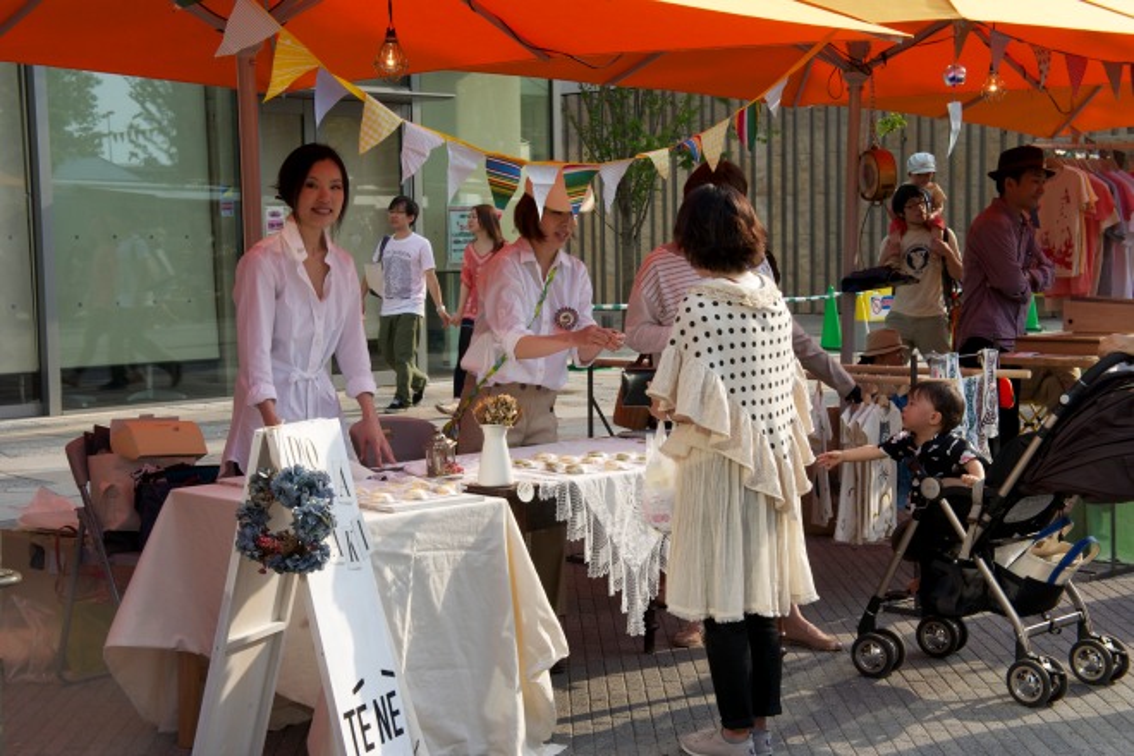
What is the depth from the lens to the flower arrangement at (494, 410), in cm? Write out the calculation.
Edge pixels: (473, 410), (520, 410)
True size across the line of sight ≈ 15.1 cm
Size in the image = 520 - 473 = 47 px
Focal length ≈ 1590 px
Depth = focal length · true size / size in the image = 1590 · 15.1 / 47 = 510.8 cm
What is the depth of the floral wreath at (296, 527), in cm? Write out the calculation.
Edge pixels: (294, 464), (294, 574)
True size across the line of sight ≈ 29.3 cm
Size in the image = 574 - 464 = 110 px
Depth = focal length · true size / size in the image = 1590 · 29.3 / 110 = 423.5 cm
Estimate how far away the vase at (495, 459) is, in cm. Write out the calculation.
Edge pixels: (495, 423), (495, 486)
True size across the line of sight ≈ 20.3 cm
Size in the image = 486 - 423 = 63 px
Depth = focal length · true size / size in the image = 1590 · 20.3 / 63 = 512.3 cm
